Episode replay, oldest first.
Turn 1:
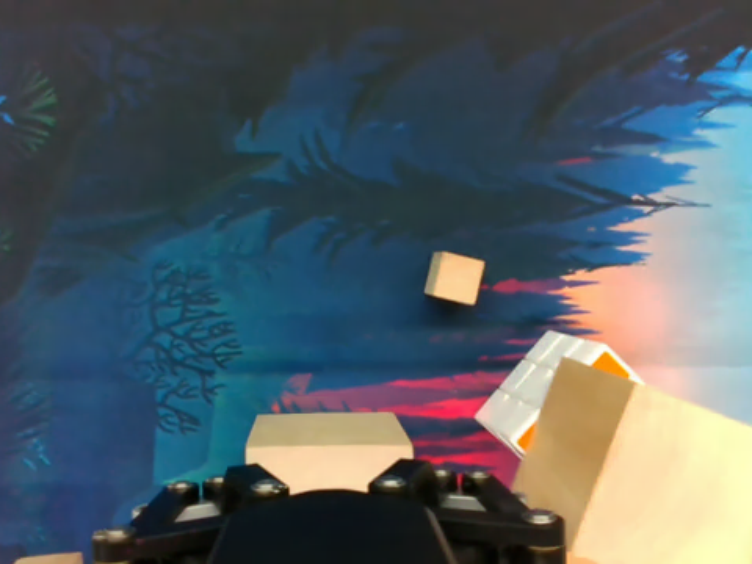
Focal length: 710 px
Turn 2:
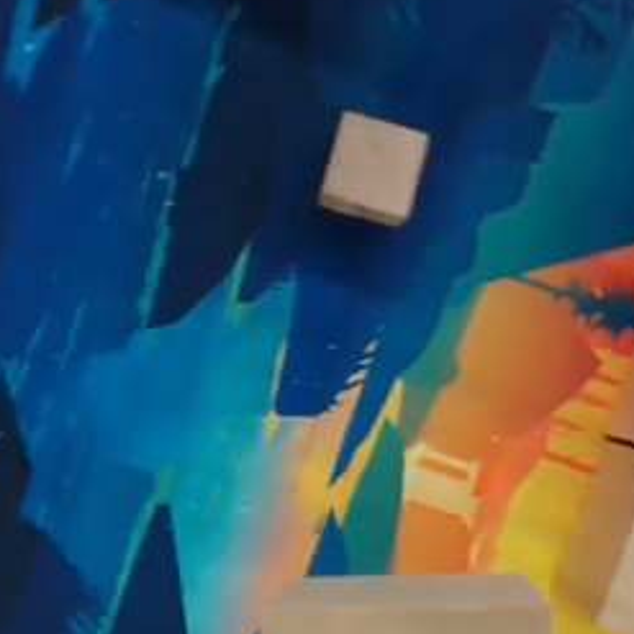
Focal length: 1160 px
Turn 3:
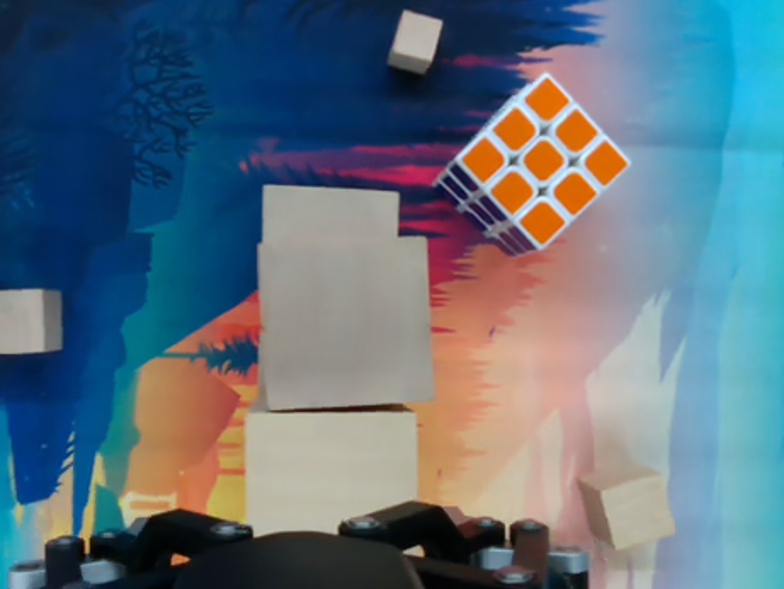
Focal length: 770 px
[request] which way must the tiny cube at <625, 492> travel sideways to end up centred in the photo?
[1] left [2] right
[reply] [1]
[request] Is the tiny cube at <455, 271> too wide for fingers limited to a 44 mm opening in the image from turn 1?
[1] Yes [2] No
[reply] [2]
